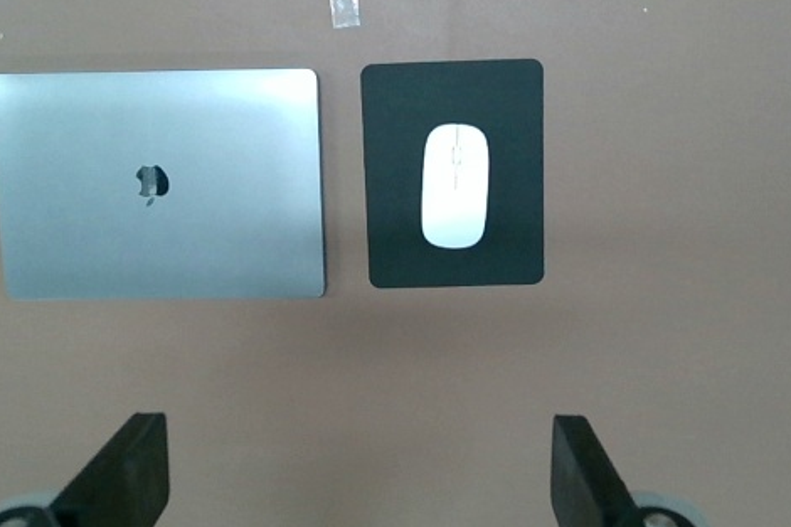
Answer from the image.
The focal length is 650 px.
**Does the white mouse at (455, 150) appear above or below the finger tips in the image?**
Above

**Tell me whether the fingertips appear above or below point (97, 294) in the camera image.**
Below

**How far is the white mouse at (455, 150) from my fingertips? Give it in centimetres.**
Roughly 44.2 cm

